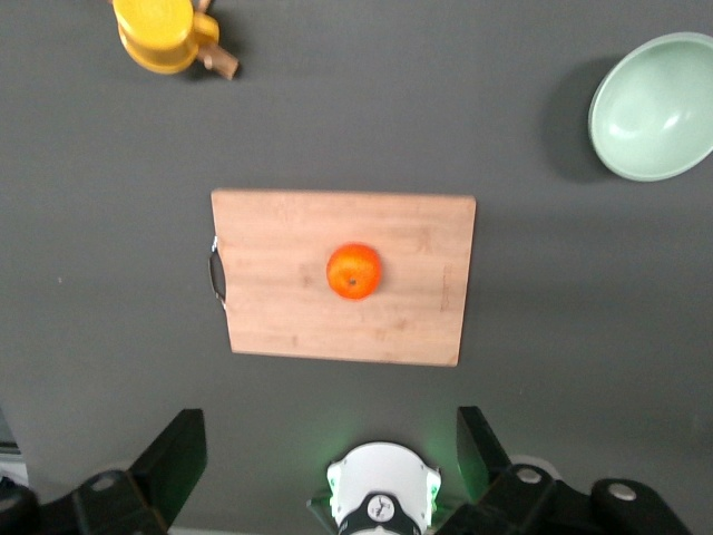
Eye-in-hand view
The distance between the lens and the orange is 50.7 centimetres.
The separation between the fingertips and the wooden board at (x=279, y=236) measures 42.0 centimetres.
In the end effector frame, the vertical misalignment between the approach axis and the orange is 4.1 centimetres up.
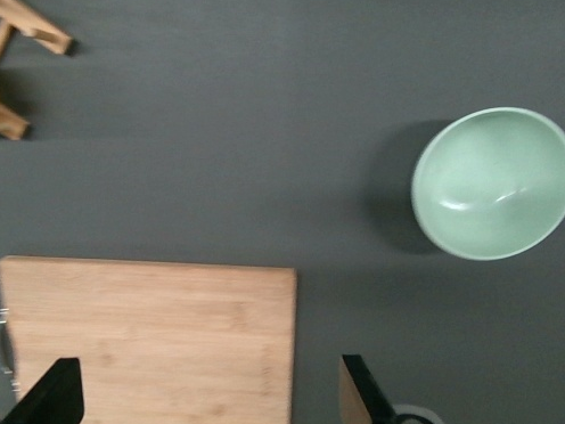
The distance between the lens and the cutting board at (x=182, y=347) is 49.5 centimetres.
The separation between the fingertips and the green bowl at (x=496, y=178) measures 37.2 centimetres.
